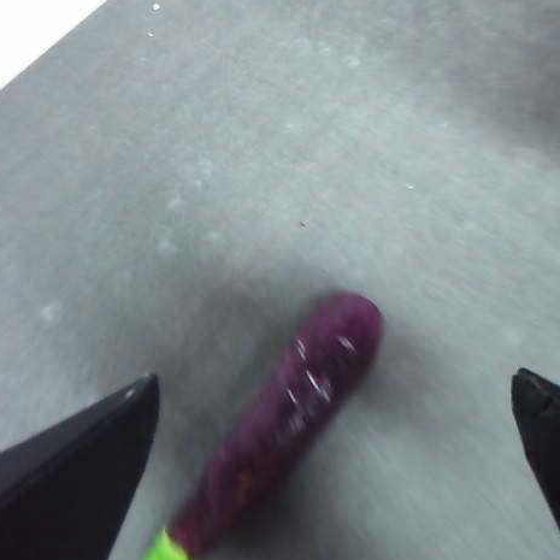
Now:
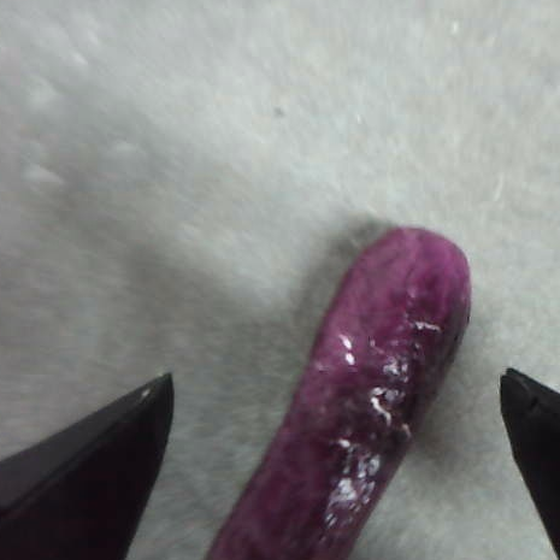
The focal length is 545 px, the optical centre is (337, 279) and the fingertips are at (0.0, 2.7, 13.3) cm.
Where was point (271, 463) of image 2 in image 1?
[253, 402]
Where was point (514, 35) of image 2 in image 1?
[444, 194]
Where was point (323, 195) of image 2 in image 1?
[317, 273]
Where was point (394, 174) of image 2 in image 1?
[360, 265]
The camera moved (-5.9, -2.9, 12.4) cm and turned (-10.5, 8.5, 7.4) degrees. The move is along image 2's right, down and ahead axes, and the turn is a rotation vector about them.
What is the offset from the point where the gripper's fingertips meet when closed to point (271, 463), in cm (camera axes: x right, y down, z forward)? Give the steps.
Match in image 1: (253, 402)
Lens distortion: small
Corrected for the turn = (253, 402) rotated by (10.5, -8.5, -7.4) degrees = (182, 318)
Shift in y = 318 - 463 = -145 px
Pixels from centre = 318 - 279 = 39 px
Depth = (focal length * move down - pixels from centre * move ahead) / shift = (545 * (-2.9) - 39 * 12.4) / (-145) = (-1580.5 - 483.6) / (-145) = -2064.1 / (-145) = 14.2 cm
Right of the camera = (x - centre x) * depth / focal length = (271 - 337) * 14.2 / 545 = -1.7 cm
Down from the camera = (y - centre y) * depth / focal length = (463 - 279) * 14.2 / 545 = 4.8 cm
From the fingertips = (right, down, depth) - fingertips = (-1.7, 4.8, 14.2) - (0.0, 2.7, 13.3) = (-1.7, 2.1, 0.9) cm
Between the fingers? no
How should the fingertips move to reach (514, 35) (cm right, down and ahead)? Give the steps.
Match in image 1: (444, 194)
Lens distortion: small
Corrected for the turn = (444, 194) rotated by (10.5, -8.5, -7.4) degrees = (346, 81)
Shift in x = 346 - 514 = -168 px
Pixels from centre = 346 - 337 = 9 px
Depth = (focal length * move right - pixels from centre * move ahead) / shift = (545 * (-5.9) - 9 * 12.4) / (-168) = (-3215.5 - 111.6) / (-168) = -3327.1 / (-168) = 19.8 cm
Right of the camera = (x - centre x) * depth / focal length = (514 - 337) * 19.8 / 545 = 6.4 cm
Down from the camera = (y - centre y) * depth / focal length = (35 - 279) * 19.8 / 545 = -8.9 cm
From the fingertips = (right, down, depth) - fingertips = (6.4, -8.9, 19.8) - (0.0, 2.7, 13.3) = (6.4, -11.6, 6.5) cm
Between the fingers? no
